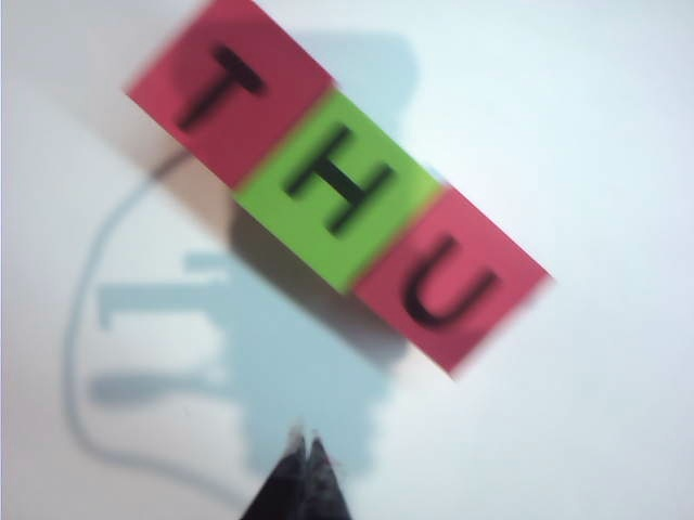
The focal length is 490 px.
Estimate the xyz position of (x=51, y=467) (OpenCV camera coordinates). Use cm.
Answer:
(-13.7, 9.5, 22.5)

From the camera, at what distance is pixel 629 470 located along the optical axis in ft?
0.770

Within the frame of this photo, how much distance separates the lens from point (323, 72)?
0.163 meters

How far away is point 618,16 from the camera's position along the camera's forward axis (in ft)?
0.700

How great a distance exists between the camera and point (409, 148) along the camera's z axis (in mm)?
216

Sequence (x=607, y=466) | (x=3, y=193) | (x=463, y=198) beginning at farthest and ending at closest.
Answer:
(x=607, y=466), (x=3, y=193), (x=463, y=198)

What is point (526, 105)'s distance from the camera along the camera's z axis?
21.6 centimetres

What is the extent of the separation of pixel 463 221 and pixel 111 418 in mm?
178

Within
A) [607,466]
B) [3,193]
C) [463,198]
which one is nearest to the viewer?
[463,198]

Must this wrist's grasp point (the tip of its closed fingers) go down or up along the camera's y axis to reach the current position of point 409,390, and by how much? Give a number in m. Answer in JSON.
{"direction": "down", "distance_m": 0.024}

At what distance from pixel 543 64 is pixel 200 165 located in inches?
6.10

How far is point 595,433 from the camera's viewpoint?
23.2cm

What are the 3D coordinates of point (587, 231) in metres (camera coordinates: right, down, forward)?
(0.105, -0.012, 0.222)

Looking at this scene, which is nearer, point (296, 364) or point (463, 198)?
point (463, 198)

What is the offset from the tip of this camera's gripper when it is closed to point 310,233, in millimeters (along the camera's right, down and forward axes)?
(-6, -46, 73)

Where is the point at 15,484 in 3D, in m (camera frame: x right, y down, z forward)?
(-0.155, 0.104, 0.225)

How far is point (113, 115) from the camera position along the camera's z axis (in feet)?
0.691

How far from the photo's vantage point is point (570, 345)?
0.227 meters

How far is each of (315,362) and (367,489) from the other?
0.065 m

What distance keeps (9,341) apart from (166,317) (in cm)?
7.0

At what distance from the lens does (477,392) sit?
8.98 inches

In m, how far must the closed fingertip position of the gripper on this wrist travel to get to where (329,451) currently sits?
0.143

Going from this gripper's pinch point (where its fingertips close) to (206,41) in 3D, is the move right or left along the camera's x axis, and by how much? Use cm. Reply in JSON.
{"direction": "left", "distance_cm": 3.9}

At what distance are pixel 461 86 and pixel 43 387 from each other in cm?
22.8

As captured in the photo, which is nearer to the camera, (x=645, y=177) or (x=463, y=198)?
(x=463, y=198)

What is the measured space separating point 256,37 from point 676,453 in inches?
10.18
